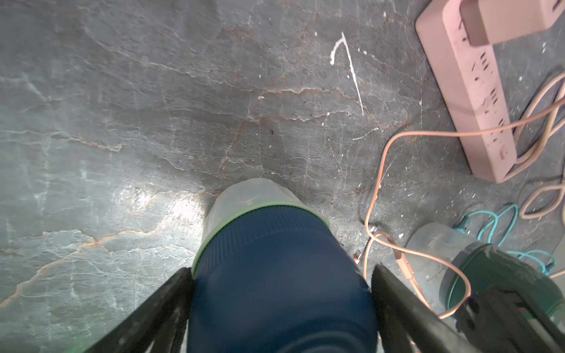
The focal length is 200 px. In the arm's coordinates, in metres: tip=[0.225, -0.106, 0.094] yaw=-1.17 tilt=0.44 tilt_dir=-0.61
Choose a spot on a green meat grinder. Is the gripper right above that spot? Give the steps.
Green meat grinder: pixel (495, 275)
Where the gripper would land: (281, 280)
Error right in the picture ≈ 0.219 m
Error up in the picture ≈ -0.067 m, ignoring height (the point only appears above the landing spot because of the viewpoint)
Picture right, in the arm's axes = (cos(yaw), sin(yaw)) = (cos(-1.17), sin(-1.17)) = (0.390, -0.921)
Picture up, in the arm's axes = (-sin(yaw), cos(yaw)) = (0.921, 0.390)
Move = error right · picture right + error up · picture up = 0.219 · (0.390, -0.921) + (-0.067) · (0.921, 0.390) = (0.024, -0.228) m
New position = tip + move = (0.225, -0.106) + (0.024, -0.228) = (0.249, -0.334) m
Distance to move = √(0.024² + (-0.228)²) = 0.229 m
Lined up (within 0.02 m)? 0.229 ≥ 0.02, so no
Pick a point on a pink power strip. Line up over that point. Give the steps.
Pink power strip: pixel (471, 91)
Where the gripper would land: (281, 280)
Error right in the picture ≈ 0.222 m
Error up in the picture ≈ 0.094 m
Picture right, in the arm's axes = (cos(yaw), sin(yaw)) = (cos(-1.17), sin(-1.17)) = (0.390, -0.921)
Picture up, in the arm's axes = (-sin(yaw), cos(yaw)) = (0.921, 0.390)
Move = error right · picture right + error up · picture up = 0.222 · (0.390, -0.921) + 0.094 · (0.921, 0.390) = (0.173, -0.168) m
New position = tip + move = (0.225, -0.106) + (0.173, -0.168) = (0.398, -0.274) m
Distance to move = √(0.173² + (-0.168)²) = 0.241 m
Lined up before the move (within 0.02 m)? 0.241 ≥ 0.02, so no
